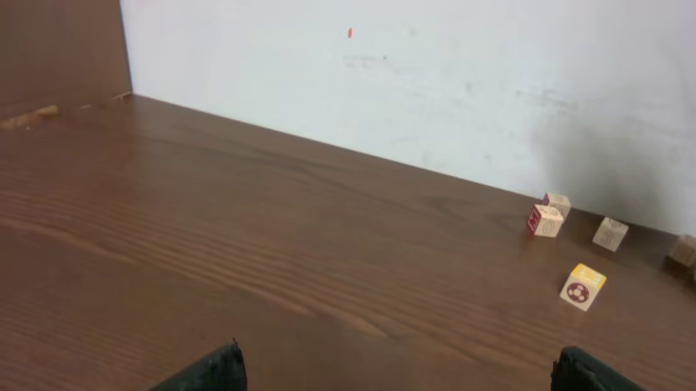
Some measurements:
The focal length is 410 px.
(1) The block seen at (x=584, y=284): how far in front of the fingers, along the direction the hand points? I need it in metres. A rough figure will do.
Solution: 0.26 m or so.
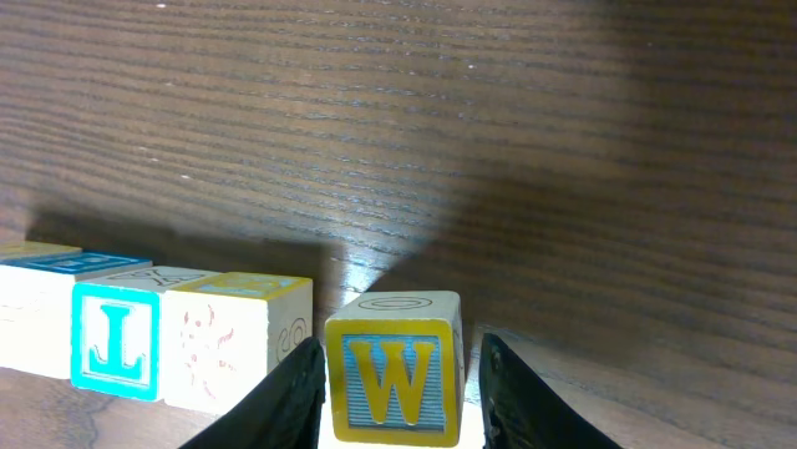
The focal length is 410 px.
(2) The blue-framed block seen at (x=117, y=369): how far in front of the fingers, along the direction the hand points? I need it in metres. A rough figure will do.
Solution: 0.01 m or so.
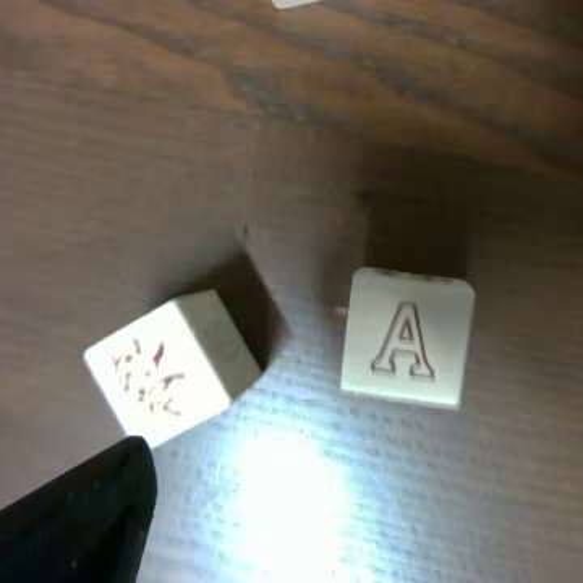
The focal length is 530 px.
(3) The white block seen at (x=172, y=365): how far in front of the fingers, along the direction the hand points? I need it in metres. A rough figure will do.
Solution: 0.04 m or so.
